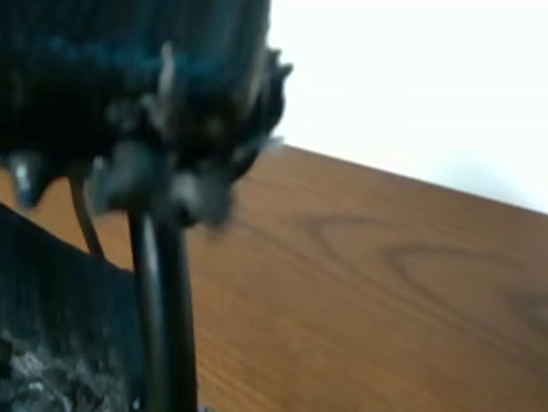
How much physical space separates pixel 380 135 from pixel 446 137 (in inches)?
2.66

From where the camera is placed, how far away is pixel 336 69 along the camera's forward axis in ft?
2.048

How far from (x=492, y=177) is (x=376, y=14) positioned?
0.182 metres

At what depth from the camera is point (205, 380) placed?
0.509 m

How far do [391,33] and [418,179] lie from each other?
0.157m

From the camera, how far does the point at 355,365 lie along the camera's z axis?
505mm

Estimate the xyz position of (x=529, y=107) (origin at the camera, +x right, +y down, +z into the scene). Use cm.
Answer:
(20.0, -7.8, 54.2)

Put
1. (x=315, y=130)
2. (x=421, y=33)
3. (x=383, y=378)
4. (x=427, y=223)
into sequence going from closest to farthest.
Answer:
(x=383, y=378), (x=421, y=33), (x=427, y=223), (x=315, y=130)

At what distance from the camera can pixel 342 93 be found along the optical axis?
2.102 feet

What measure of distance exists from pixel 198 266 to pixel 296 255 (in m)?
0.097

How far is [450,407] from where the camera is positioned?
471 mm

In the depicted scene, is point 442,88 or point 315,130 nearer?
point 442,88

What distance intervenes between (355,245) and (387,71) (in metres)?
0.161

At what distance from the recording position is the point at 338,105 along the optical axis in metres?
0.653

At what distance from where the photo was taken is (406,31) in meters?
0.559

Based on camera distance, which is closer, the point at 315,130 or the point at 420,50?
the point at 420,50

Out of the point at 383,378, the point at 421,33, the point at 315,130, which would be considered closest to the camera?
the point at 383,378

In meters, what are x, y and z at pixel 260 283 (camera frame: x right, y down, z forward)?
(-0.014, 0.073, 0.581)

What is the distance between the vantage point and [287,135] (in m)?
0.724

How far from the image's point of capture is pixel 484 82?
55.0 cm

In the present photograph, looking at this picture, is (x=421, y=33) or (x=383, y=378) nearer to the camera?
(x=383, y=378)

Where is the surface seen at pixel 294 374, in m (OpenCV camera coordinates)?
(0.016, 0.137, 0.505)

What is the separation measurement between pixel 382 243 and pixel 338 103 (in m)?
0.153
